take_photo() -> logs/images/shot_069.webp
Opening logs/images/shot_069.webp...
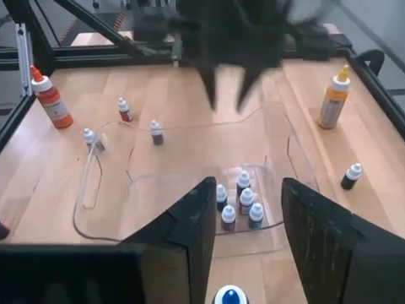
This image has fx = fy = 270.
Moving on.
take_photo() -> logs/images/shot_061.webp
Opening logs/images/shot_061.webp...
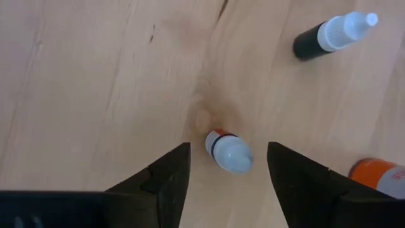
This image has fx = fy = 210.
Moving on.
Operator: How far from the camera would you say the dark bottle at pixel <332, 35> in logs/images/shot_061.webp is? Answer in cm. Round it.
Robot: 11 centimeters
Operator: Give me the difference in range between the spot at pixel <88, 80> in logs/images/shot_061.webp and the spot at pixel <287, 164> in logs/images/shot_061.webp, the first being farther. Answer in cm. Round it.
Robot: 4 centimeters
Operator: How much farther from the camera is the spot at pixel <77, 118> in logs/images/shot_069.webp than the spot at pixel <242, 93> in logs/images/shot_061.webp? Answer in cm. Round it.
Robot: 41 centimeters
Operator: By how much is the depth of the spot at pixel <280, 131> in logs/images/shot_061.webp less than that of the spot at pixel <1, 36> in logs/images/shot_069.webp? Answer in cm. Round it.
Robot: 273 centimeters
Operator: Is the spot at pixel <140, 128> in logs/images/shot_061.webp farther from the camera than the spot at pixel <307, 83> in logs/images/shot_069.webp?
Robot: No
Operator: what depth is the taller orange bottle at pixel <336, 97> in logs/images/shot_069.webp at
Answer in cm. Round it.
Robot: 44 centimeters
